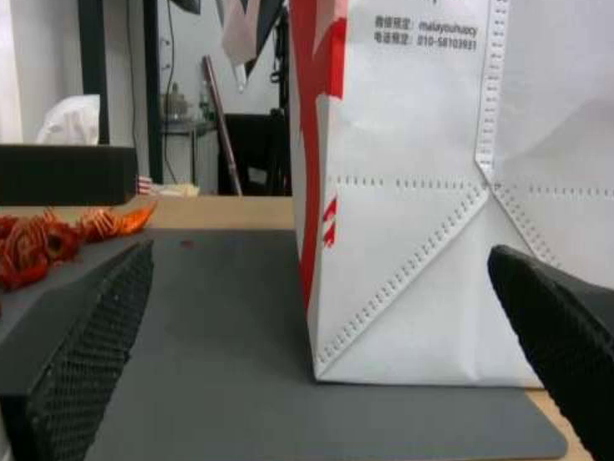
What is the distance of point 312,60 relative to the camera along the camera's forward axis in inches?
9.93

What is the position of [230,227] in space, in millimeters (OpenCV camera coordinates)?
(-110, -3, 585)

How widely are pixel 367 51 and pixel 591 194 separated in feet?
0.469

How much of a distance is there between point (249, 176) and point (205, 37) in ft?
2.500

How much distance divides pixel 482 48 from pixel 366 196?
8.6cm

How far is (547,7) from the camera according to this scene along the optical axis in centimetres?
22.1

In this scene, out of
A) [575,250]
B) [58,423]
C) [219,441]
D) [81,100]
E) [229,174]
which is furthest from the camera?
[229,174]

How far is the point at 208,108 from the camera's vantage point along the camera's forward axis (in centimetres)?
272.8

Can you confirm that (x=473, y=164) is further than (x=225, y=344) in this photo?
No

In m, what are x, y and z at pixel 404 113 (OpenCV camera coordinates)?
(0.053, -0.048, 0.227)

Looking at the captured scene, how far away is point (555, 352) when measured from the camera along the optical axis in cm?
10.1

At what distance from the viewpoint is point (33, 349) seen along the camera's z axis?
0.244ft

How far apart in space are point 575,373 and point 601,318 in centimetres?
1.2

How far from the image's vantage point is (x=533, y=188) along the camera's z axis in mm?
238

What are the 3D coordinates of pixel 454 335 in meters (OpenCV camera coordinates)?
(0.088, 0.047, 0.248)

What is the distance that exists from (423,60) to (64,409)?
0.207 meters

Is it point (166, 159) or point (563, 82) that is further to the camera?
point (166, 159)

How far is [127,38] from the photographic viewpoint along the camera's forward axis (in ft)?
3.585

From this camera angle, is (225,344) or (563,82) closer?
(563,82)

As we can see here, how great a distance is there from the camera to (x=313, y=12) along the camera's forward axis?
246 mm

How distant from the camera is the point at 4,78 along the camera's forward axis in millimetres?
728

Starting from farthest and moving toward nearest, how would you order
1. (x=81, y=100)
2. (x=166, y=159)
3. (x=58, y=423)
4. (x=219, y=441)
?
(x=166, y=159)
(x=81, y=100)
(x=219, y=441)
(x=58, y=423)

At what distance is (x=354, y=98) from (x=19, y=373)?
187mm
